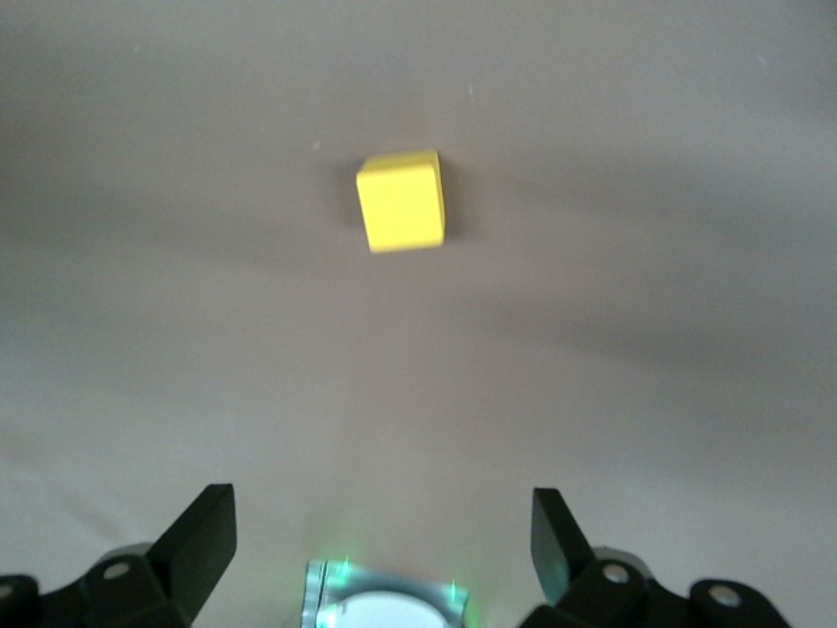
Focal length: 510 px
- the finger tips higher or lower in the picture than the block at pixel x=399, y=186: lower
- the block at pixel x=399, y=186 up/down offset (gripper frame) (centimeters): up 12.1
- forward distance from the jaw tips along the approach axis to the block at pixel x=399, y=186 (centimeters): 16.1
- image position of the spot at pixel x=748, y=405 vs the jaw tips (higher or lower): higher
